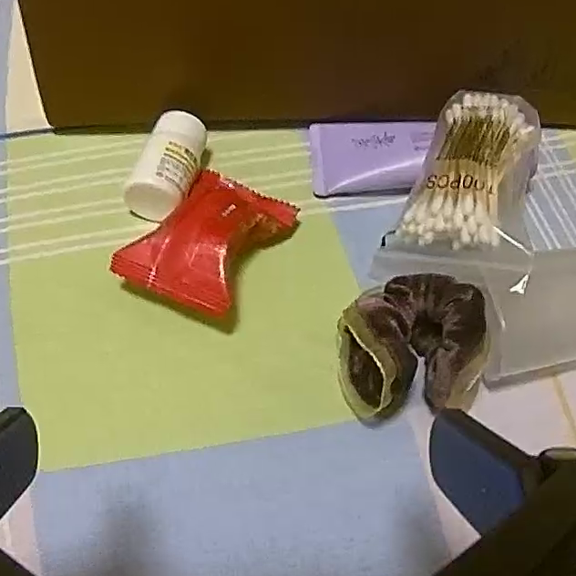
Operator: Can I get the width of the white pill bottle at (164,172) (centimeters)? Return JSON.
Robot: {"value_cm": 2.6}
Operator: What's your best estimate of how long the white pill bottle at (164,172) is (centimeters)? Return JSON.
Robot: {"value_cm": 5.3}
Operator: If I drew a straight line from the white pill bottle at (164,172) to the red snack packet at (180,262), how long would it be (centimeters)? Return JSON.
Robot: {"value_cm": 4.5}
